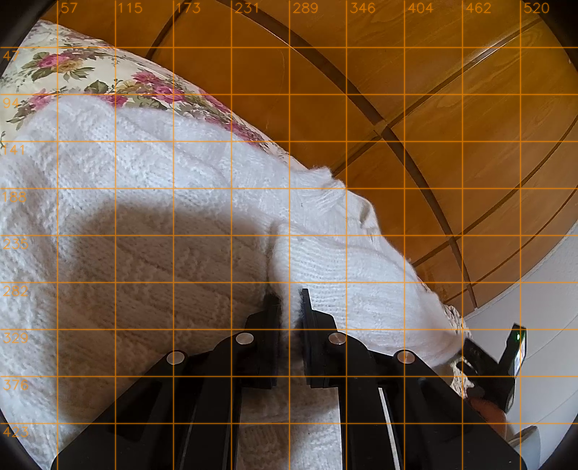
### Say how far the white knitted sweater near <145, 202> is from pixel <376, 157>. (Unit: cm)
36.9 centimeters

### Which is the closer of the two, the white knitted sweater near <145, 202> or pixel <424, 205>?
The white knitted sweater near <145, 202>

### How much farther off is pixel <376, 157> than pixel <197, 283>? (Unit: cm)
25.9 centimeters

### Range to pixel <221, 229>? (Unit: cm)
12.6 centimeters

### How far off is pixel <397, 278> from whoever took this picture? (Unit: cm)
22.7 centimeters

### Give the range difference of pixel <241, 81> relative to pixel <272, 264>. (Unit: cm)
13.9 centimeters

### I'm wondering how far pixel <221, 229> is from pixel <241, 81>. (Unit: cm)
27.8 centimeters

